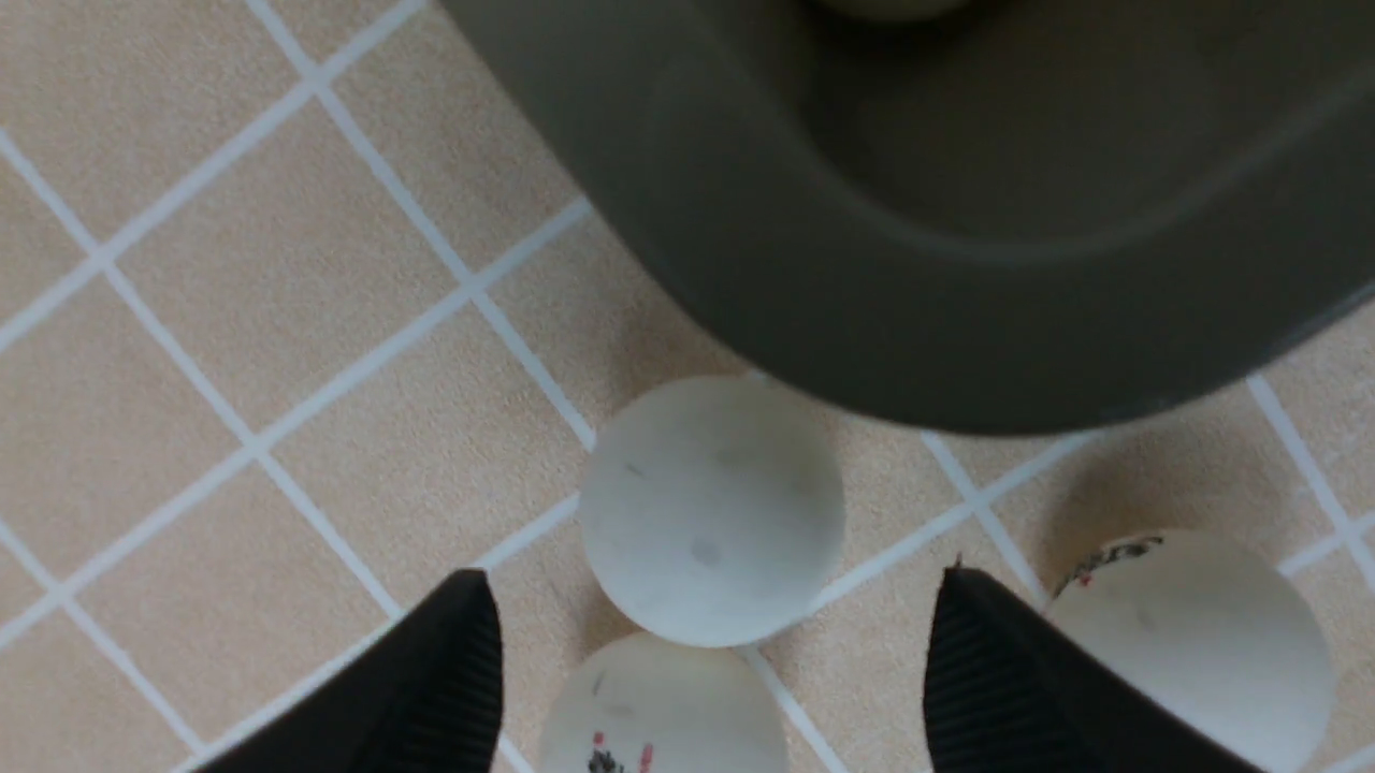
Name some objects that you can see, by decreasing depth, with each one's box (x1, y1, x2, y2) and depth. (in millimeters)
- white ball: [539, 633, 788, 773], 139 mm
- white ball: [1047, 529, 1335, 773], 131 mm
- white ball: [579, 377, 844, 647], 127 mm

